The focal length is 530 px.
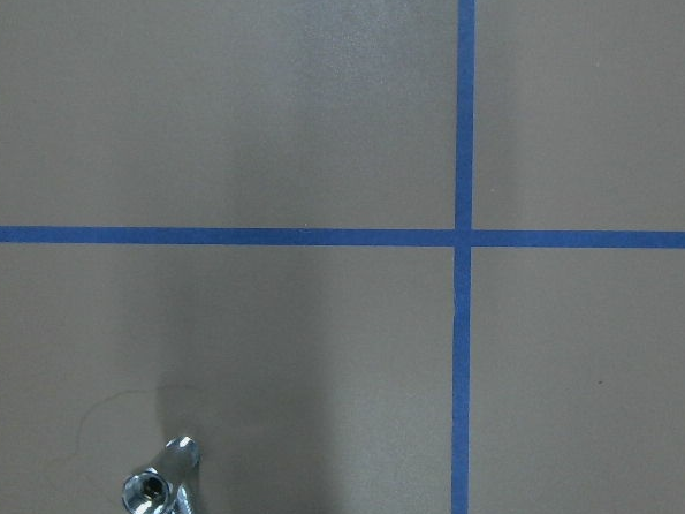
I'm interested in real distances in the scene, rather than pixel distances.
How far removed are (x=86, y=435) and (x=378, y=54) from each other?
28.9 cm

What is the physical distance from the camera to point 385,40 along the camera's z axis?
1.034 feet

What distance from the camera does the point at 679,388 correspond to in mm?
313

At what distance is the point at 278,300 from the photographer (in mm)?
321

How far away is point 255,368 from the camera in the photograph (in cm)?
32.2

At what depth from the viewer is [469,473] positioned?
318 mm

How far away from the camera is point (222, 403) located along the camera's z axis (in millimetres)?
323

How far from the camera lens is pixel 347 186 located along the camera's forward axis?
12.51 inches

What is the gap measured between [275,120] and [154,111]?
7.3 cm

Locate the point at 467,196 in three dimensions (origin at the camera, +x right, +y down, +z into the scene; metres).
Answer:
(0.075, -0.036, 0.315)

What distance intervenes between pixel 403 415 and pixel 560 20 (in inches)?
9.97

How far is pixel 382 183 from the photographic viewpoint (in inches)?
12.48

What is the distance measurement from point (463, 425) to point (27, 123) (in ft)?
1.050

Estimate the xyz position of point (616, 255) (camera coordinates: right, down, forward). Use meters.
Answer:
(0.163, -0.001, 0.313)

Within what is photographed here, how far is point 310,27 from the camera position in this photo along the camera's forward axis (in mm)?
317

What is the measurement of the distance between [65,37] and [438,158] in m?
0.237

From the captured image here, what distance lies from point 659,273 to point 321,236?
202 mm

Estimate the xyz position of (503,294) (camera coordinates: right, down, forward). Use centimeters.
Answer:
(9.6, 2.2, 31.6)
